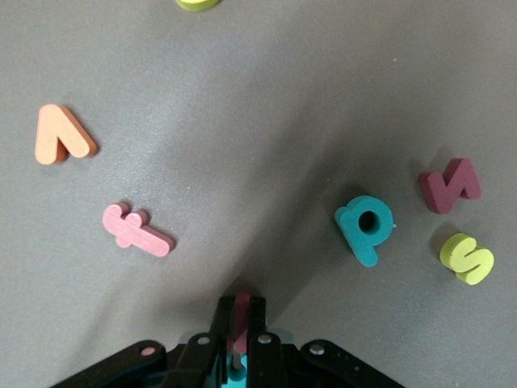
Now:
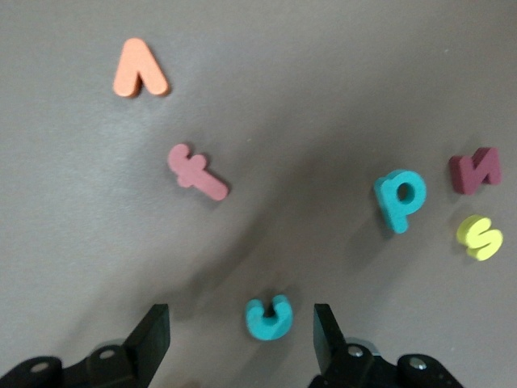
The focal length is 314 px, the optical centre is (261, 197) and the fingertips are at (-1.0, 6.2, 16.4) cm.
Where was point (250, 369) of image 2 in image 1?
out of view
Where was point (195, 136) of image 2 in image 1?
[131, 192]
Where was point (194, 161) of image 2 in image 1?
[130, 220]
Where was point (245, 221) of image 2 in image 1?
[194, 274]
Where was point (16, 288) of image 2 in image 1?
out of view
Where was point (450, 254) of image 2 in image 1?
[436, 280]
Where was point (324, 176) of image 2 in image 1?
[276, 214]
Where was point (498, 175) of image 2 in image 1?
[477, 188]
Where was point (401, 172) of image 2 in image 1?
[361, 200]
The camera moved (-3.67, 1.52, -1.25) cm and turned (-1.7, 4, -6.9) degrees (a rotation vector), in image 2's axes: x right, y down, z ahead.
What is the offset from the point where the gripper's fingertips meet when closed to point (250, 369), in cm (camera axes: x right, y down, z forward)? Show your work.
In image 1: out of view, so can't triangulate
Estimated depth ≈ 17.5 cm
Right of the camera = (x - centre x) * depth / focal length = (250 - 261) * 17.5 / 314 = -0.6 cm
Down from the camera = (y - centre y) * depth / focal length = (369 - 197) * 17.5 / 314 = 9.6 cm
From the fingertips = (right, down, depth) - fingertips = (-0.6, 9.6, 17.5) - (-1.0, 6.2, 16.4) = (0.4, 3.4, 1.1) cm
Would the fingertips close on that exact spot? no
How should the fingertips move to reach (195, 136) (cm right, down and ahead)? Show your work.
In image 1: (131, 192)
Lens distortion: small
Without the rotation = (131, 192) rotated by (1.7, -4, 6.9) degrees = (107, 165)
Disparity in x = 107 - 195 = -88 px
Pixels from centre = 107 - 261 = -154 px
Depth = (focal length * move right - pixels from centre * move ahead) / disparity = (314 * (-3.67) - (-154) * (-1.25)) / (-88) = (-1152.38 - 192.5) / (-88) = -1344.88 / (-88) = 15.3 cm
Right of the camera = (x - centre x) * depth / focal length = (195 - 261) * 15.3 / 314 = -3.2 cm
Down from the camera = (y - centre y) * depth / focal length = (136 - 197) * 15.3 / 314 = -3.0 cm
From the fingertips = (right, down, depth) - fingertips = (-3.2, -3.0, 15.3) - (-1.0, 6.2, 16.4) = (-2.2, -9.2, -1.1) cm
Would the fingertips close on that exact spot? no
